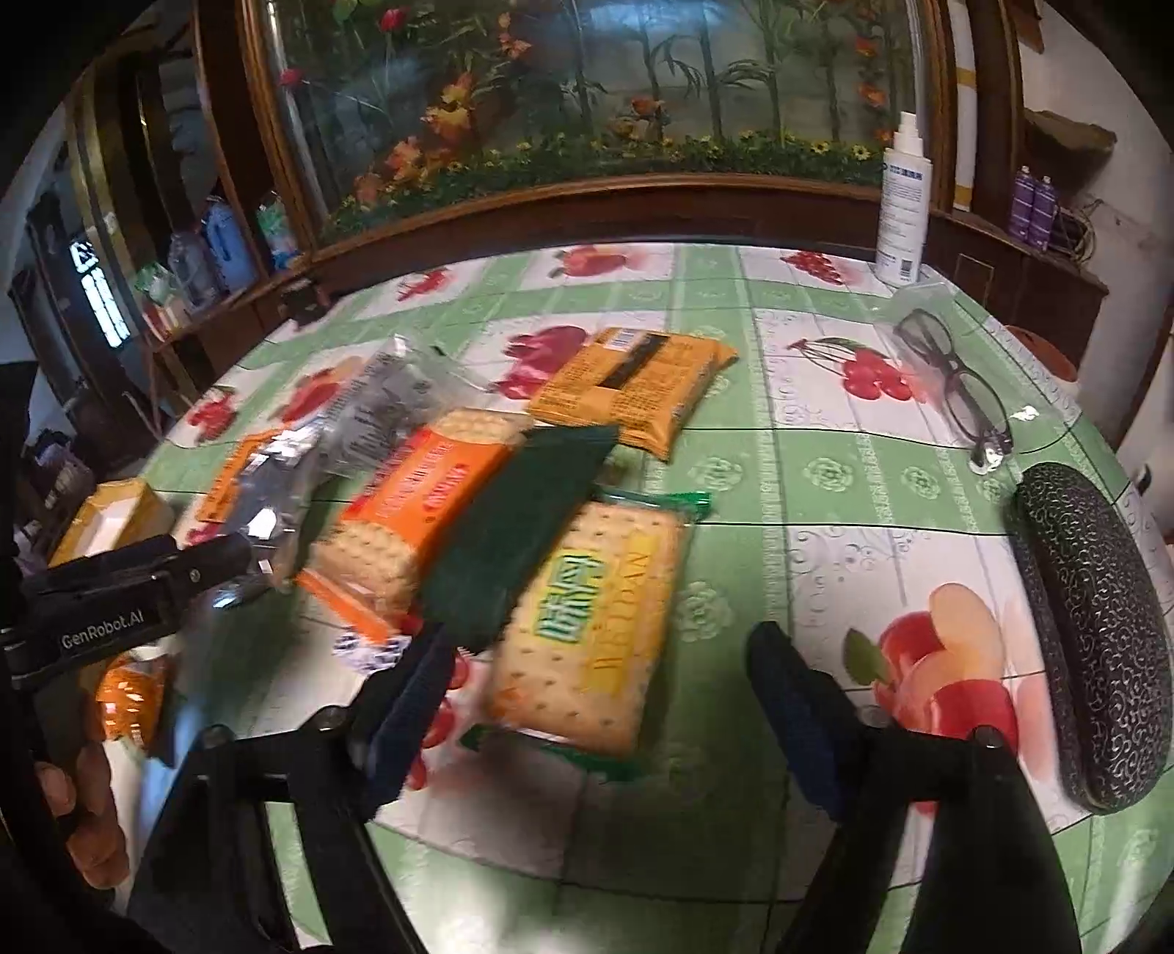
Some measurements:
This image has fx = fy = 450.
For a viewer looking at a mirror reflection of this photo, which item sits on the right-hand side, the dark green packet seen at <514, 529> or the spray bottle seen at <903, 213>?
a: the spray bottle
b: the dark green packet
b: the dark green packet
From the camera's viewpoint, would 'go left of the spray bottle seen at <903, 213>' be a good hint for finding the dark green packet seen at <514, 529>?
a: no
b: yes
b: yes
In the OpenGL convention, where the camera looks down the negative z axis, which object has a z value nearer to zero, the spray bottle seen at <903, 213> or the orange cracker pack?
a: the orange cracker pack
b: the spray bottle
a: the orange cracker pack
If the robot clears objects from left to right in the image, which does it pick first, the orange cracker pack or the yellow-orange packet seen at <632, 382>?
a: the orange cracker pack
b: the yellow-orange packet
a: the orange cracker pack
